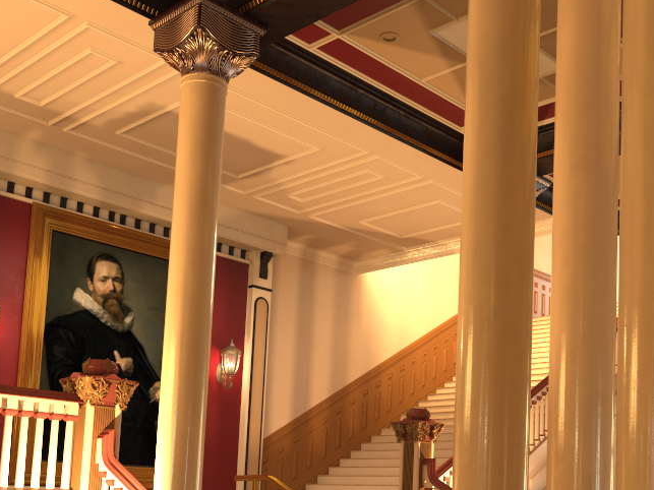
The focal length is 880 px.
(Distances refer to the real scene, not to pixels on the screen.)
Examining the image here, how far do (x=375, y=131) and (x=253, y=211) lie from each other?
3413 mm

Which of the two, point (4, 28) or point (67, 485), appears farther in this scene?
point (4, 28)

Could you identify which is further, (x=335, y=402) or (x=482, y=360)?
(x=335, y=402)

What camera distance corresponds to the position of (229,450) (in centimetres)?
1273

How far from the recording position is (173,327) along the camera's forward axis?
6.67 metres

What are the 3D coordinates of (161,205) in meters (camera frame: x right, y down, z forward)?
(-2.22, -0.49, 12.25)

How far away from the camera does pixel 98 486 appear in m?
7.24

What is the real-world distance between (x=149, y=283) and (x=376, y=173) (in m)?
3.44

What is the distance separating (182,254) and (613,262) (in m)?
3.35

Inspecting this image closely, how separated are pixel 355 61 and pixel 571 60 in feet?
12.4

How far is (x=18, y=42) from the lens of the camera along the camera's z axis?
8.88m

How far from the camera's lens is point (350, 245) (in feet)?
48.1

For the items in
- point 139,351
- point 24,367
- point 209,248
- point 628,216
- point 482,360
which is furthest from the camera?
point 139,351

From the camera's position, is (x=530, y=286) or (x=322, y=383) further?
(x=322, y=383)

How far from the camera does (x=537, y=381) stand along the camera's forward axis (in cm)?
1513

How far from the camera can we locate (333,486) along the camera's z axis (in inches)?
532

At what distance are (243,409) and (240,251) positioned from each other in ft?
7.82

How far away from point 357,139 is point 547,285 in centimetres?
1078

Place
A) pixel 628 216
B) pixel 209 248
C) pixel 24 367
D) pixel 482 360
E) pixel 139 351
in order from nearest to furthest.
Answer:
pixel 628 216 < pixel 482 360 < pixel 209 248 < pixel 24 367 < pixel 139 351

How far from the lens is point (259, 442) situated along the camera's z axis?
13.0m

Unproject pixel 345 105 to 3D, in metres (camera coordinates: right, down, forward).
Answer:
(0.16, -1.31, 8.93)

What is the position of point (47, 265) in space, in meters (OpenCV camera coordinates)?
(-3.46, 0.28, 11.31)

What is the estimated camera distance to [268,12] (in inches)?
288
